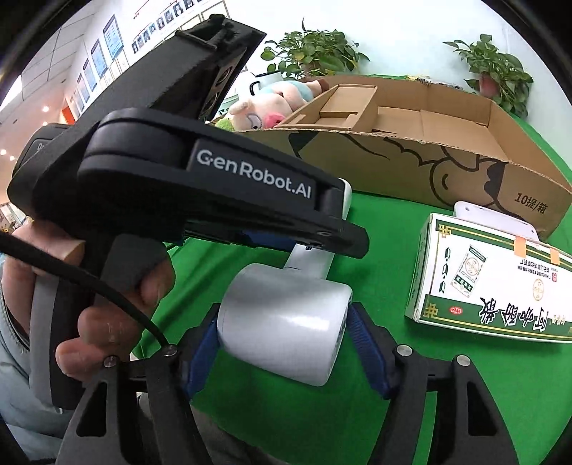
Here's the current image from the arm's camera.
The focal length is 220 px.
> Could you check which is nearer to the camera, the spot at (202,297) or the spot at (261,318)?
The spot at (261,318).
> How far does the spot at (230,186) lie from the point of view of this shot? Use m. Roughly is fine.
0.05 meters.
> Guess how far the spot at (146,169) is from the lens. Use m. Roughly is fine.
0.04 meters.
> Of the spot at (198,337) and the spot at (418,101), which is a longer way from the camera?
The spot at (418,101).
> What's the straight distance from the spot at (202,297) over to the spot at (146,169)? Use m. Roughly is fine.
0.15 meters.
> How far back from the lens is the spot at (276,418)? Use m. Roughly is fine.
0.10 meters.
